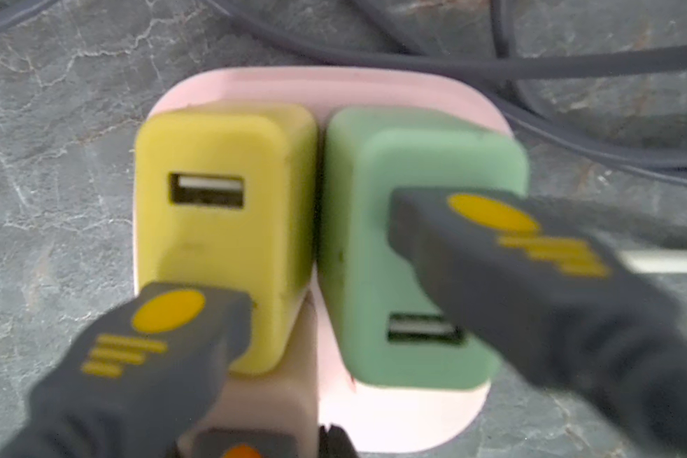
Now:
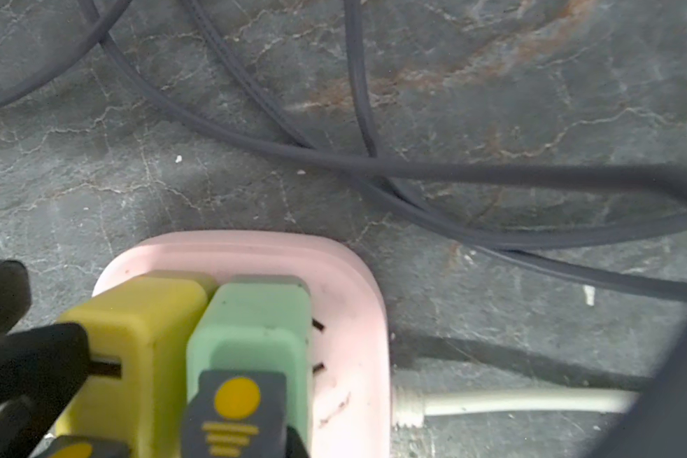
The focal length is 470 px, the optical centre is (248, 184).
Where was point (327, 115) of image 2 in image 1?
[440, 18]
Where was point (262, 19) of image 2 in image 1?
out of view
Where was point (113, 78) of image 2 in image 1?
out of view
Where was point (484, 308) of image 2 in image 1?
[616, 233]
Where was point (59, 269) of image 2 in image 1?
[102, 226]
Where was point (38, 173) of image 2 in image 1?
[66, 110]
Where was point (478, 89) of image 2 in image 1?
out of view
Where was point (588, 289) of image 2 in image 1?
out of view
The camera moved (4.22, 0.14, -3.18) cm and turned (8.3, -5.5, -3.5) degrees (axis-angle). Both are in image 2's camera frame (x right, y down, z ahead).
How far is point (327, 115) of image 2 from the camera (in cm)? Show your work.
Match in image 1: (440, 18)
Lens distortion: small, but non-square pixels can throw off triangulation
Depth: about 16.5 cm
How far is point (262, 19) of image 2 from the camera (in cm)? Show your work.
Match in image 1: out of view, so can't triangulate
Depth: about 16.8 cm
